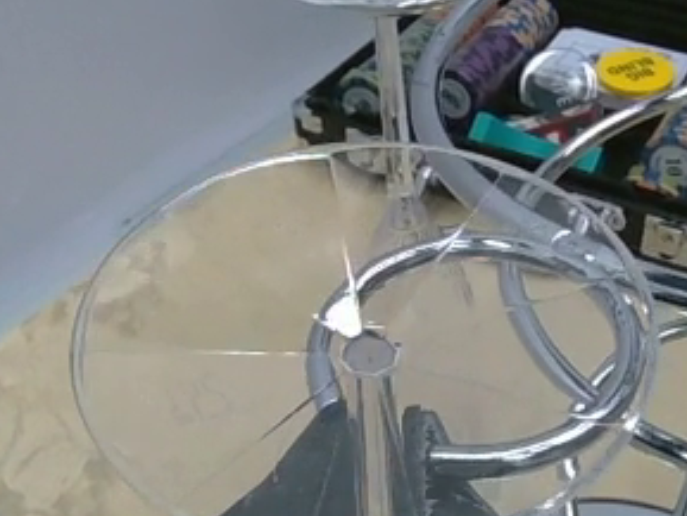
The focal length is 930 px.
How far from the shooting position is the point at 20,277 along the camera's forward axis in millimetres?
512

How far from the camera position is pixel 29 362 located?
46.2 cm

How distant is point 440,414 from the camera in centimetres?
11.3

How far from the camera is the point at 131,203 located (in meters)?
0.57

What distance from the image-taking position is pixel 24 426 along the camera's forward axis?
0.43 metres

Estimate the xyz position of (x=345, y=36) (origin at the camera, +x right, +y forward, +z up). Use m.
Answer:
(0.003, 0.690, 0.162)

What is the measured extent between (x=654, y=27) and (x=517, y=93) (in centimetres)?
11.8

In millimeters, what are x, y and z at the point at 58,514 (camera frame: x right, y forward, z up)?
(-117, 390, -106)

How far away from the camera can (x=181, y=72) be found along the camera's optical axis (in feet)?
1.88

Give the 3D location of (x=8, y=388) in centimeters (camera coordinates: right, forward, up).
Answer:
(-15.7, 44.9, -6.2)

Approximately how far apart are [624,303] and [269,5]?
0.54m

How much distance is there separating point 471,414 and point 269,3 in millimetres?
540

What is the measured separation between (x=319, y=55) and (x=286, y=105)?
0.171ft

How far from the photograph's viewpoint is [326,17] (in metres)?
0.67

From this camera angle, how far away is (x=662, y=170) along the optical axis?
0.51 meters

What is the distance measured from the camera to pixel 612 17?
633mm
